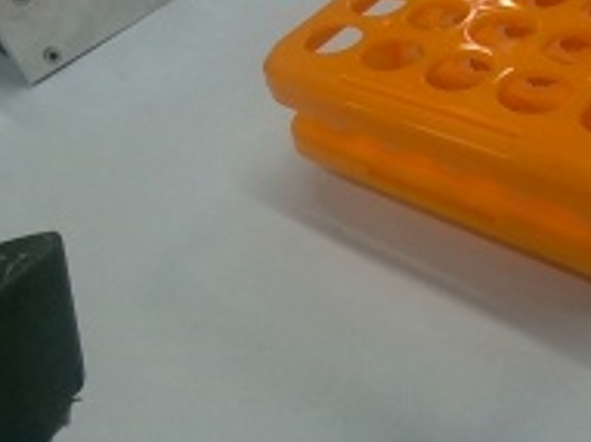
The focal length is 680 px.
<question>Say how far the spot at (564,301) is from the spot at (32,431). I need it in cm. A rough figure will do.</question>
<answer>Estimated: 14 centimetres.</answer>
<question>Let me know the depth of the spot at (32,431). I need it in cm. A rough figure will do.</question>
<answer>8 centimetres.</answer>
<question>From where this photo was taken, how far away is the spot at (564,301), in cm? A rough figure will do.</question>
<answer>It's about 18 centimetres away.</answer>
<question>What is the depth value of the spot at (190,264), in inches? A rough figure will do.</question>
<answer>9 inches, roughly.</answer>
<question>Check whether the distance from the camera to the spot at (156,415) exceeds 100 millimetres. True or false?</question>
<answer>true</answer>
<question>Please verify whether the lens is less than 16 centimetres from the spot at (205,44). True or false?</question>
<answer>false</answer>
